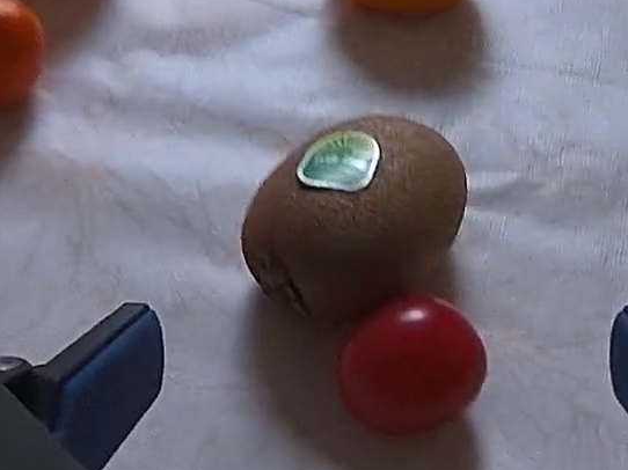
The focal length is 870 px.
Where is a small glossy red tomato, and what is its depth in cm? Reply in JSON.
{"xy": [411, 365], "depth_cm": 18.1}
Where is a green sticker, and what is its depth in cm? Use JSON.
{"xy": [341, 161], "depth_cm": 20.5}
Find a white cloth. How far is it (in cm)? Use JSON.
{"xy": [604, 78], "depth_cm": 28.3}
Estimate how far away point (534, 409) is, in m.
0.194
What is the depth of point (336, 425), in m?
0.190
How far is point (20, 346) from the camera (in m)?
0.198
